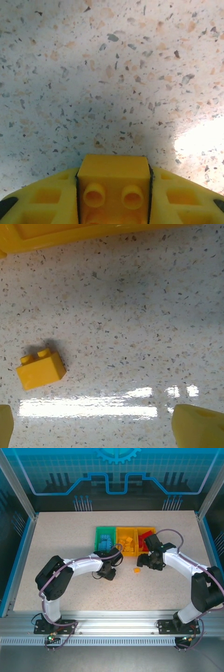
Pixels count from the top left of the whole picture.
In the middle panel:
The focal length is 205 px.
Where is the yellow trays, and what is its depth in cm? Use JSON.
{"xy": [104, 227], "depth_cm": 10.4}
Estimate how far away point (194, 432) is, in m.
0.075
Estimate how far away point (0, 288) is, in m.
0.159
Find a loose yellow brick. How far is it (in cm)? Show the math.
Pixel: (40, 369)
Endpoints: (18, 376), (61, 361)
Size in pixels = sqrt((61 - 18)^2 + (376 - 361)^2) = 46 px
True size: about 3.4 cm
Depth = focal length * true size / size in pixels = 205 * 3.4 / 46 = 15.2 cm
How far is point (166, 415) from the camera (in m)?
0.157
